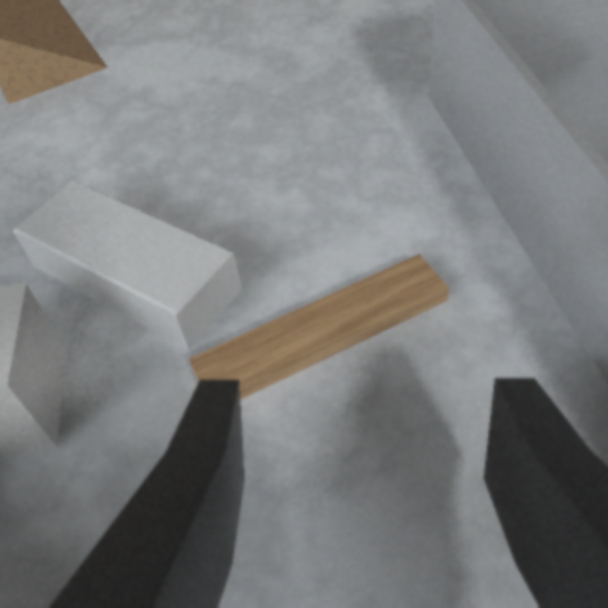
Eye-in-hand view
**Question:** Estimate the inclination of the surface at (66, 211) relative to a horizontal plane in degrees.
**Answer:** 0

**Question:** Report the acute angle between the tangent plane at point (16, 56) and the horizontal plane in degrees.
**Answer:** 90

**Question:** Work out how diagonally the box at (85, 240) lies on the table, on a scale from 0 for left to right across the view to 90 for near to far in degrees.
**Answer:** 33

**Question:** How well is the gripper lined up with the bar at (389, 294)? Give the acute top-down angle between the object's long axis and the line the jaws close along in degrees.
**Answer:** 27

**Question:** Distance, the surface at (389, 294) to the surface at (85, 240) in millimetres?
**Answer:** 85

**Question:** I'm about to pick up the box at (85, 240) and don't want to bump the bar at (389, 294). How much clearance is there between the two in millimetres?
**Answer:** 6

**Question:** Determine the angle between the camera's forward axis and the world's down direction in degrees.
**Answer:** 39

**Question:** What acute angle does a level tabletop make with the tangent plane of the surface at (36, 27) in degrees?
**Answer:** 36

